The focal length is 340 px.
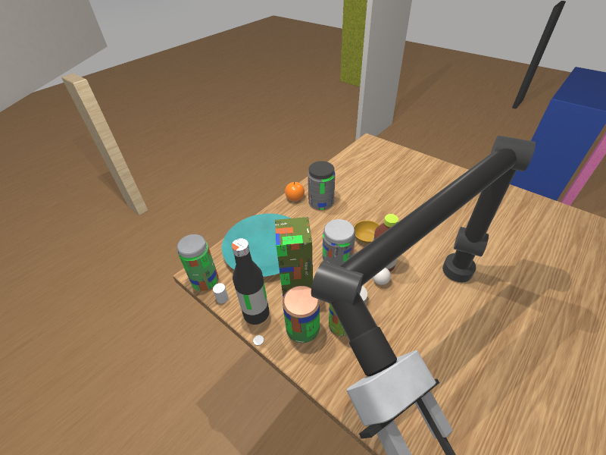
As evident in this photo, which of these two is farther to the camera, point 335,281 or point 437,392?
point 437,392

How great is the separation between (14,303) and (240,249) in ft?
6.31

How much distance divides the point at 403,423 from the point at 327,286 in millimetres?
350

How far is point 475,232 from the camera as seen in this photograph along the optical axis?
0.72 m

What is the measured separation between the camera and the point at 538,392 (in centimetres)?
63.9

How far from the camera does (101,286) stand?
74.65 inches

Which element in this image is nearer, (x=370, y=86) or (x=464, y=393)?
(x=464, y=393)

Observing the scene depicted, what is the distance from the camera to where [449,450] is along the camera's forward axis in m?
0.40

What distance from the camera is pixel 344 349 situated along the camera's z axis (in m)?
0.71

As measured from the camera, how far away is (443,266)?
2.758ft

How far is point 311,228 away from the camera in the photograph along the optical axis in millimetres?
969

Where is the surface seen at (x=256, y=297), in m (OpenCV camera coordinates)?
(-0.095, 0.142, 0.692)

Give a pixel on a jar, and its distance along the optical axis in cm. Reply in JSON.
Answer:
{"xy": [338, 241], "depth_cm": 79.2}

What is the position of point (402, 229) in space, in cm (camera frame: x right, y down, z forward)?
(14.5, 0.3, 49.7)

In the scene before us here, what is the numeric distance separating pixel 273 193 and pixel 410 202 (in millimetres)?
1507

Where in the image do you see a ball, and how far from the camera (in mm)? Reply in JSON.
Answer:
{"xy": [382, 277], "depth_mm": 795}

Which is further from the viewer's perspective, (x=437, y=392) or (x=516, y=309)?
(x=516, y=309)

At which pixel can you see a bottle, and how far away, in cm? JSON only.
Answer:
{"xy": [249, 284], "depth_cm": 66.0}

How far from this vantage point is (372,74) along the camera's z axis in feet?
8.02

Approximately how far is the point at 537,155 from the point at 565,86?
0.38 metres
